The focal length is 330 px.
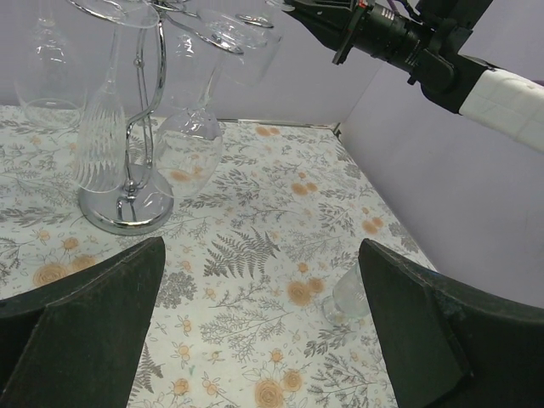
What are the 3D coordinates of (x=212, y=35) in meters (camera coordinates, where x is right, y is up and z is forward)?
(-0.049, 0.159, 0.307)

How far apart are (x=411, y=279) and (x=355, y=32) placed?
1.283 feet

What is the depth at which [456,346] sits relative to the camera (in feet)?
0.247

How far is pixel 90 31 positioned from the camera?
0.578 meters

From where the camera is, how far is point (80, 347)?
8.3 cm

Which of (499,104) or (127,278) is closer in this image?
(127,278)

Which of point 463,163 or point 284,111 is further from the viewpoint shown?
point 284,111

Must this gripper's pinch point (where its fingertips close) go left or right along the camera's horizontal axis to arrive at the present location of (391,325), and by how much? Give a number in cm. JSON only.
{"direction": "right", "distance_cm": 4.4}

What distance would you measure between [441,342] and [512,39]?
0.799 m

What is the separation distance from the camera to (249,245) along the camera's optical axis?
1.945 feet

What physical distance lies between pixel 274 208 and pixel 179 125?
1.079ft

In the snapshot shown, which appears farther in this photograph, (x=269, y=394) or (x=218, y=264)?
(x=218, y=264)

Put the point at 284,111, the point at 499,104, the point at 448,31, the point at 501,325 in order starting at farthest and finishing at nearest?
the point at 284,111 → the point at 448,31 → the point at 499,104 → the point at 501,325

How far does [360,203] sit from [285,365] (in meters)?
0.455

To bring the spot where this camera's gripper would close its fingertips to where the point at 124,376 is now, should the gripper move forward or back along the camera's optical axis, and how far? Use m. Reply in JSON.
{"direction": "back", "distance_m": 0.041}

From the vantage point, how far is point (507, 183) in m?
0.656

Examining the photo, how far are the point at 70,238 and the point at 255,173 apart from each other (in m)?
0.382

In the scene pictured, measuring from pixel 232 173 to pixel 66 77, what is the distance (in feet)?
1.229

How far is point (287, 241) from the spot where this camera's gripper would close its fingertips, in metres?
0.487

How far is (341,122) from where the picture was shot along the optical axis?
105.4cm

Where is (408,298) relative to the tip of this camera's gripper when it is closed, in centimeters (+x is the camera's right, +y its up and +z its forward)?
(4.5, -1.0, -4.9)

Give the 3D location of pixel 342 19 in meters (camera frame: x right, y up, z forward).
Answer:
(0.092, 0.225, 0.397)

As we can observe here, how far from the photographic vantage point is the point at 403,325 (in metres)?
0.103

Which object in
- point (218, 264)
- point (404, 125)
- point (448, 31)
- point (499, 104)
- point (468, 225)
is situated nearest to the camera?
point (499, 104)

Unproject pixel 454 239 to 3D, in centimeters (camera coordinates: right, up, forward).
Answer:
(42.7, -7.3, 74.7)

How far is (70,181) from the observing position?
541mm

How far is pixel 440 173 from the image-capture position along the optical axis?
0.769 meters
